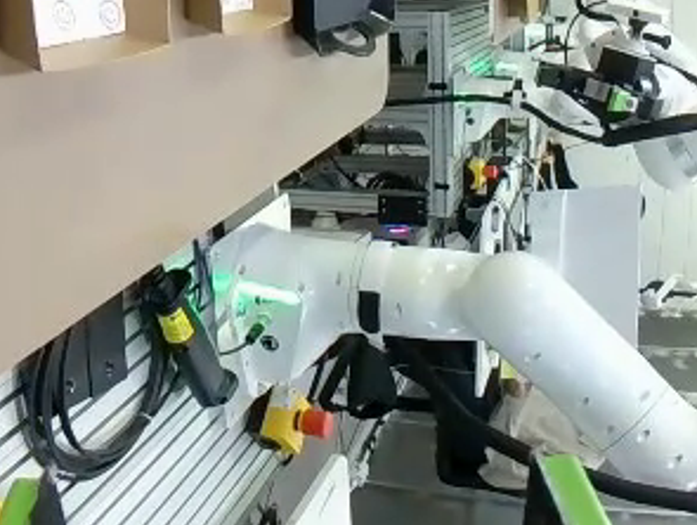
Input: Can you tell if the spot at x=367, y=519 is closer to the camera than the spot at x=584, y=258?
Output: No
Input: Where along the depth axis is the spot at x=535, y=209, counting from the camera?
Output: It's about 286 cm away.
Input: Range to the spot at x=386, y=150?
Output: It's roughly 269 cm from the lens.
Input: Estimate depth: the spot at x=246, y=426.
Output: It's 113 cm away.
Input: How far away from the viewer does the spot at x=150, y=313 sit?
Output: Estimated at 84 cm.
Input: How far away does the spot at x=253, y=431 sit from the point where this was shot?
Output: Close to 115 cm.
